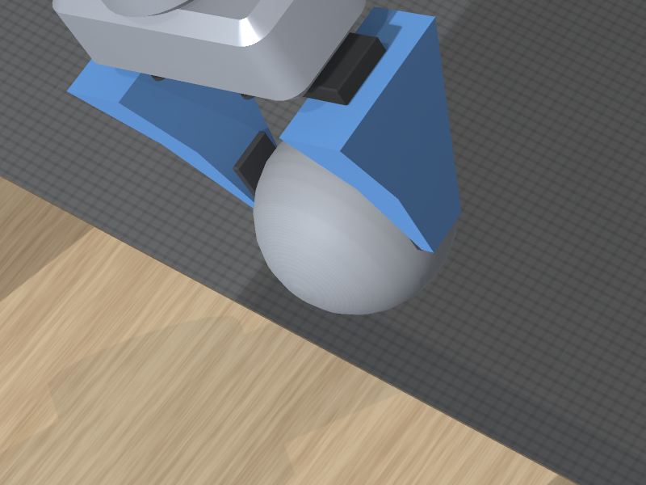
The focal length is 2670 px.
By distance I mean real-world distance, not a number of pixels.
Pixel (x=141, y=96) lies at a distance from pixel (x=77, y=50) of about 1.48m.
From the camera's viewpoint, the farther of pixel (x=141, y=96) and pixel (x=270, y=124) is pixel (x=270, y=124).
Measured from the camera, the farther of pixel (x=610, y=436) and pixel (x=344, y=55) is pixel (x=610, y=436).
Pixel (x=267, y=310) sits 2.04m from the camera.
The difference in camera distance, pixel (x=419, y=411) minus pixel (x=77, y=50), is -1.08m.
